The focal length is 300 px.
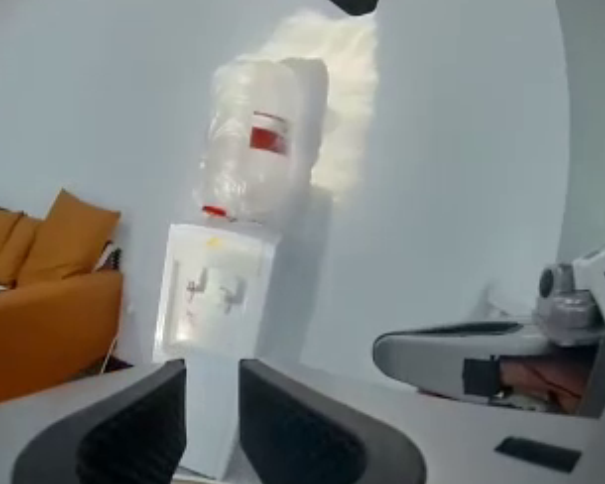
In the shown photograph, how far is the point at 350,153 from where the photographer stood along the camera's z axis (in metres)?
1.042

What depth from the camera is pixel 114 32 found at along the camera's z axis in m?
1.030

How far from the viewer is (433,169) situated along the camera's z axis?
1030mm

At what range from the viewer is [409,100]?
3.310ft

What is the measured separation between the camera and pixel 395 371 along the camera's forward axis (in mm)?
172

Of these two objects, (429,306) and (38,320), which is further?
(429,306)

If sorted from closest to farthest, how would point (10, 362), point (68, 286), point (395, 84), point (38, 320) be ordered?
point (10, 362) < point (38, 320) < point (68, 286) < point (395, 84)

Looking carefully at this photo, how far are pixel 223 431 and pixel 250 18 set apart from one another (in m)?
1.477

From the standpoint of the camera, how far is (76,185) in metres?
1.116

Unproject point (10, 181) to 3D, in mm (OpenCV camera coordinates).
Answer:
(-1611, -332, 1144)

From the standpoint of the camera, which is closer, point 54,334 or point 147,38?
point 54,334

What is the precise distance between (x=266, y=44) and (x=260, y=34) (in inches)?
2.09

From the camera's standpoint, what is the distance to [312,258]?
1092 millimetres

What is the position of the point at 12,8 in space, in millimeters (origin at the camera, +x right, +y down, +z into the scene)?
(-1801, -1600, 1029)

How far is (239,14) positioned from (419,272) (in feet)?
3.901

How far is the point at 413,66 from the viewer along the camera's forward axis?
3.260ft

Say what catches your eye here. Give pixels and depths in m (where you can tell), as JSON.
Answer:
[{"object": "orange sofa", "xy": [20, 292], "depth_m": 0.638}, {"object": "water dispenser", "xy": [237, 254]}]

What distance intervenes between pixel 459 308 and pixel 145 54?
1.607m
